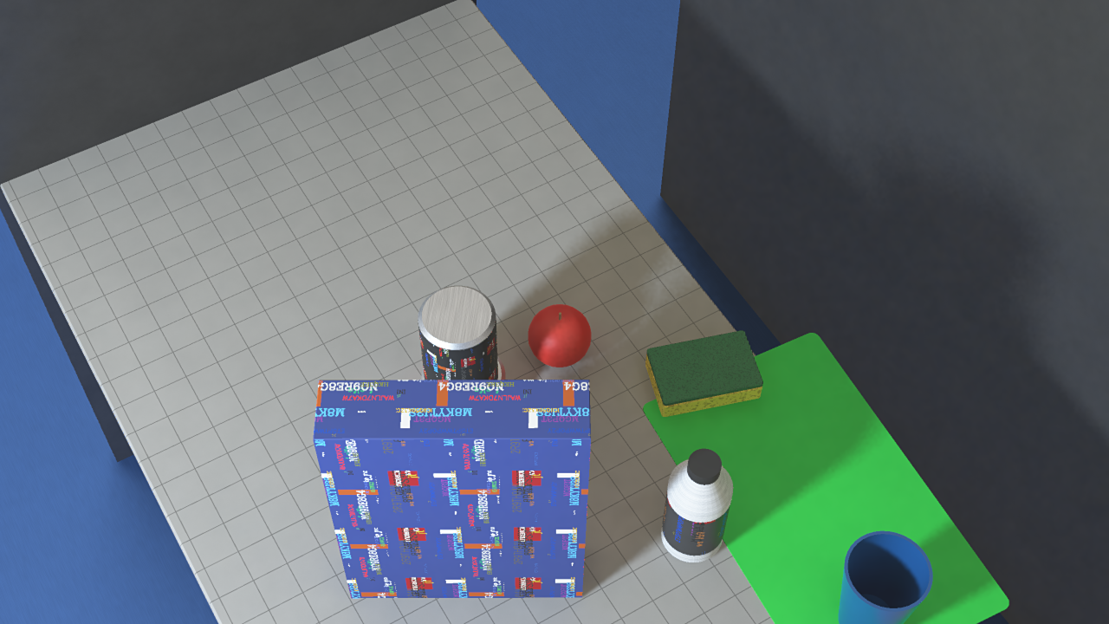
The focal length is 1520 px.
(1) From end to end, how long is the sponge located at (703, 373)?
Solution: roughly 0.4 ft
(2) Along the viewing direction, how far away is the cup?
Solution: roughly 4.6 ft
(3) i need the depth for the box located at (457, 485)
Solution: roughly 4.1 ft
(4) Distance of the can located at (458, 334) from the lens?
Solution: roughly 4.7 ft
